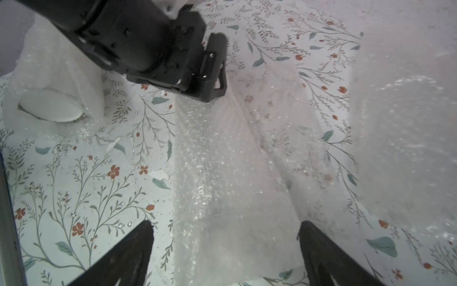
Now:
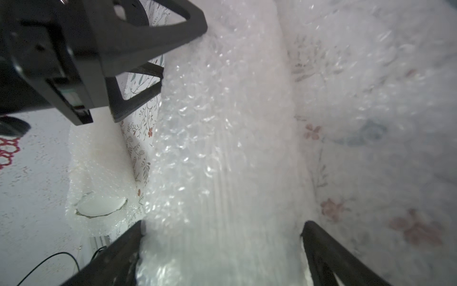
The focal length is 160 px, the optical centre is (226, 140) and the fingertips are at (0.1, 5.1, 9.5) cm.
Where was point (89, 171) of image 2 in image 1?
[70, 71]
